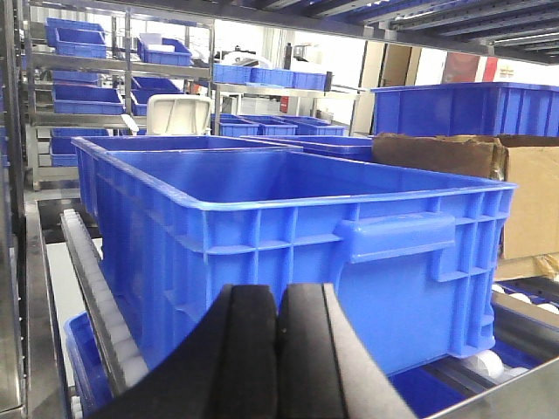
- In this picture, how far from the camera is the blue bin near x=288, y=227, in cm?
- 28.1 cm from the camera.
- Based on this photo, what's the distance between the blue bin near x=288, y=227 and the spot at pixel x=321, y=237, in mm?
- About 27 mm, straight-line.
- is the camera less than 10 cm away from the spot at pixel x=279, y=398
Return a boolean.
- True
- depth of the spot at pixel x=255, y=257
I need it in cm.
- It's roughly 26.8 cm from the lens.
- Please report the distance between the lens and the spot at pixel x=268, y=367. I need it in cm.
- 8.2 cm.
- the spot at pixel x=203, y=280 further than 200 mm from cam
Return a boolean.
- True
